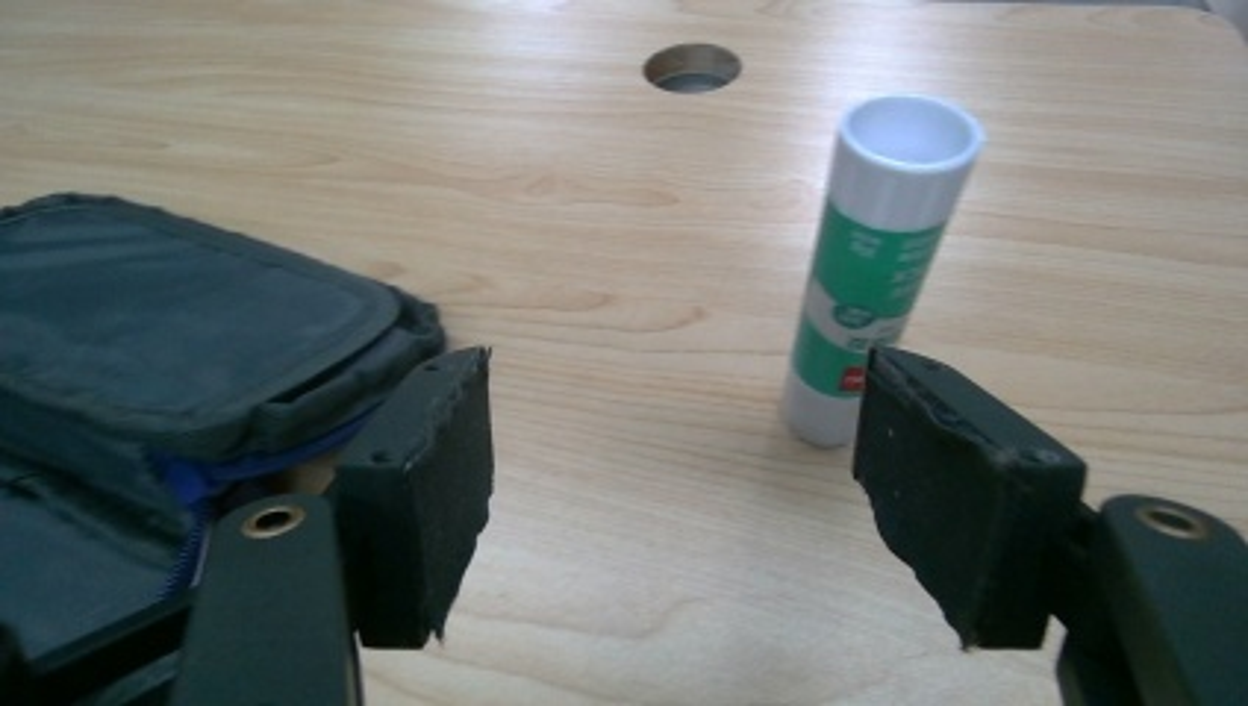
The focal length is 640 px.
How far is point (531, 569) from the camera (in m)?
0.171
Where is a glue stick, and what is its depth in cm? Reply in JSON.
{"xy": [881, 266], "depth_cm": 13.1}
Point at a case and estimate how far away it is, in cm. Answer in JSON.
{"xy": [175, 339], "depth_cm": 18.2}
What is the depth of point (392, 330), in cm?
20.2
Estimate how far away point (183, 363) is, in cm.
17.3
